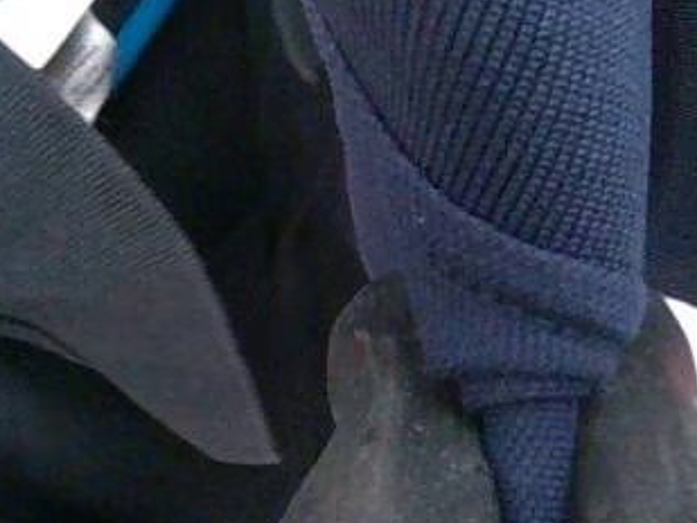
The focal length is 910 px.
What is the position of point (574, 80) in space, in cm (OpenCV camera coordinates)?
(1.7, -1.3, 6.6)

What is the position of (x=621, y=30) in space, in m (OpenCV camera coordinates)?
(0.021, -0.018, 0.068)

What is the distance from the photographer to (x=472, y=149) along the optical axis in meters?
0.067

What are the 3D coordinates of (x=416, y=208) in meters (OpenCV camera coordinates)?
(0.005, -0.004, 0.069)

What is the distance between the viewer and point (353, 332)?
0.078m

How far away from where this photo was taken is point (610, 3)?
67 millimetres

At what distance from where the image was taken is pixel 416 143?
0.069 metres

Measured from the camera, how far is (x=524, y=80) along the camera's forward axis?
65mm

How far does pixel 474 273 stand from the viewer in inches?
2.68

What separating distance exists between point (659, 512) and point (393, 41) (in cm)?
3.9

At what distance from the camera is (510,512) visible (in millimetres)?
64

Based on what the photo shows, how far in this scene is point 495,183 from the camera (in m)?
0.067

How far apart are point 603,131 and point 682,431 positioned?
0.023 metres

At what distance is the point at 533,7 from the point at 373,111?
0.014 meters

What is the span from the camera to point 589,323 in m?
0.068

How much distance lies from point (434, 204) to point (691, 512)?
29 millimetres
